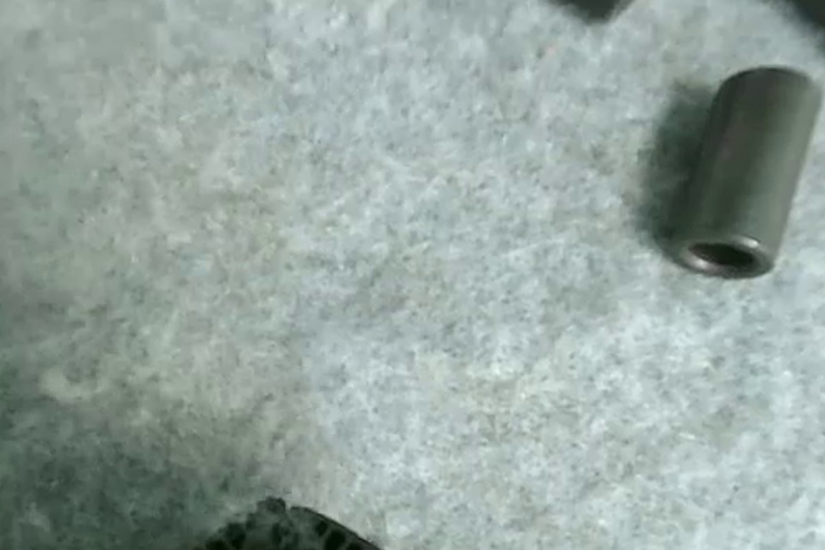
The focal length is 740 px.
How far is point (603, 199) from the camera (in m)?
0.142
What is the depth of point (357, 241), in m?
0.140
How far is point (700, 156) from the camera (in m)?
0.137
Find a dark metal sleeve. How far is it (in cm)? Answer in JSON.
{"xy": [764, 113], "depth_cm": 13.0}
